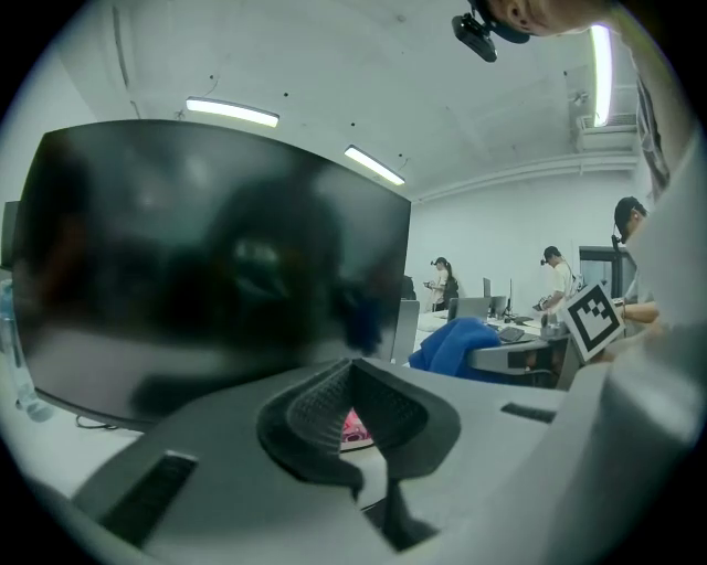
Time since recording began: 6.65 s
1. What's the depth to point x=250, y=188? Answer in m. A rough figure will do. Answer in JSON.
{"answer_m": 0.14}
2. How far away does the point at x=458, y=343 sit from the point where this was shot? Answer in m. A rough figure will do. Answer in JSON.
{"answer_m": 0.19}
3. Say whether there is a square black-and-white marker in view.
Yes, on the right side.
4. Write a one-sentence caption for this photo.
A fisheye view from a gripper shows a big dark screen on a desk, with people working in a white room behind it.
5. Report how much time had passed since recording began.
6.65 s had passed since recording began.
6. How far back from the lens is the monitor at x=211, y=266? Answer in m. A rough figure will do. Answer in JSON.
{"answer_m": 0.13}
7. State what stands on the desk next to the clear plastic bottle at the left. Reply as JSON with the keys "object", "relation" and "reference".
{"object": "large black monitor", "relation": "next to", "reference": "clear plastic bottle"}
